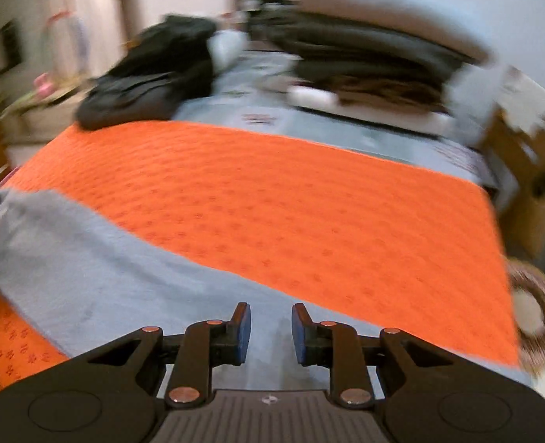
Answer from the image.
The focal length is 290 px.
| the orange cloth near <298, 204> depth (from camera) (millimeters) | 303 |
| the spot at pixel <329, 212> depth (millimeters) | 294 |
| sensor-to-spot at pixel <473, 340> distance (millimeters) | 187 |
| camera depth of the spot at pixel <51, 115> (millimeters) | 2281 |
